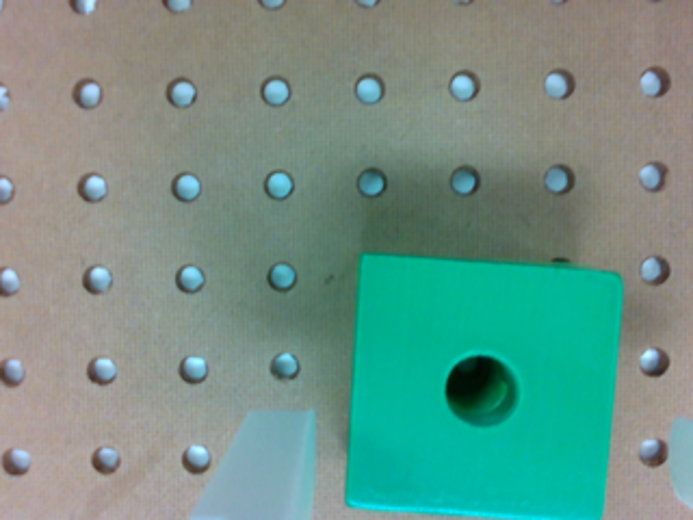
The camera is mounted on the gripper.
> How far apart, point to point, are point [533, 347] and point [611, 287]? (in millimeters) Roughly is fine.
roughly 22 millimeters
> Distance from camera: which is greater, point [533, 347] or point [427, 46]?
point [427, 46]
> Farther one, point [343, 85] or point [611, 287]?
point [343, 85]
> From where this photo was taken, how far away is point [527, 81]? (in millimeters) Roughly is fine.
roughly 178 millimeters
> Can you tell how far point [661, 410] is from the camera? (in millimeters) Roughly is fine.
roughly 183 millimeters
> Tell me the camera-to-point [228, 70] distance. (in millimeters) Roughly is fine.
roughly 179 millimeters
